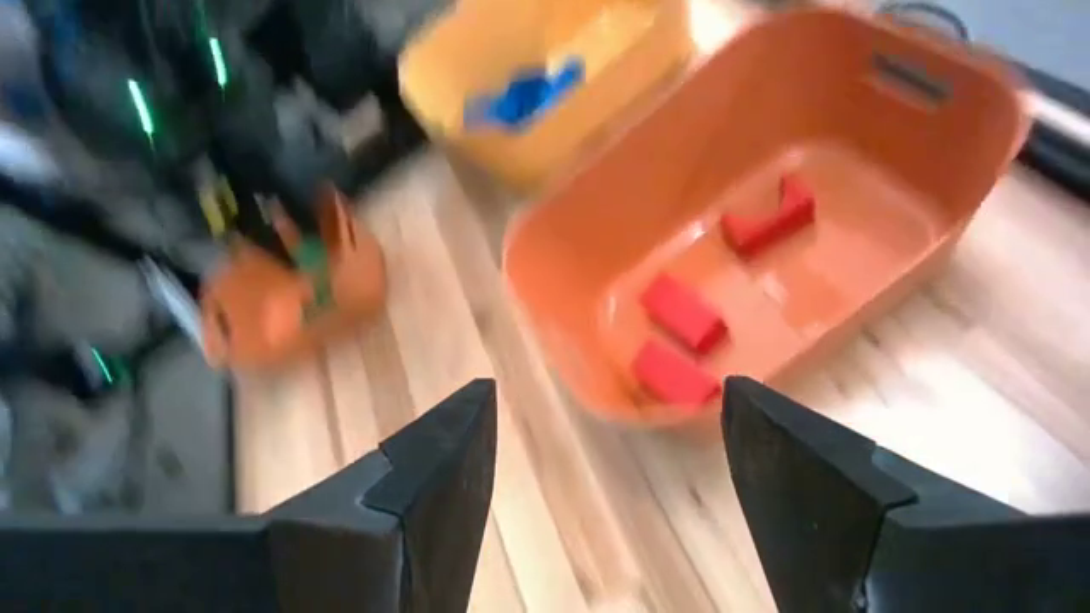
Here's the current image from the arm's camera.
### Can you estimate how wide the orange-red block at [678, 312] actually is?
3.3 cm

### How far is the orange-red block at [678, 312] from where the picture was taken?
39.6 cm

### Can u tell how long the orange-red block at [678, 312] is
6.4 cm

